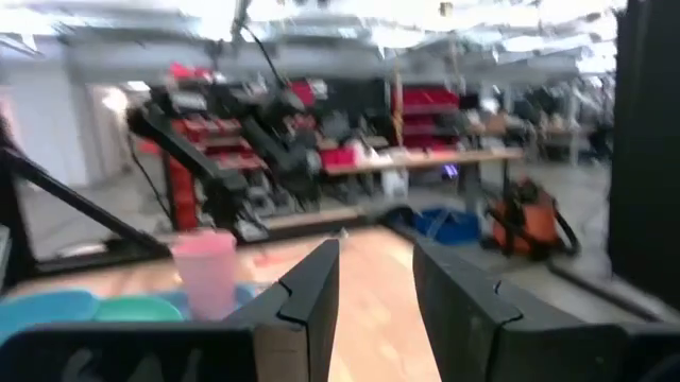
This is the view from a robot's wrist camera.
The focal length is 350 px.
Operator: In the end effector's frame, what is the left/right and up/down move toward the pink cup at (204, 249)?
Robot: left by 20.1cm and down by 18.6cm
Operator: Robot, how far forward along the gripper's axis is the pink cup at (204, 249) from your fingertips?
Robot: 32.3cm
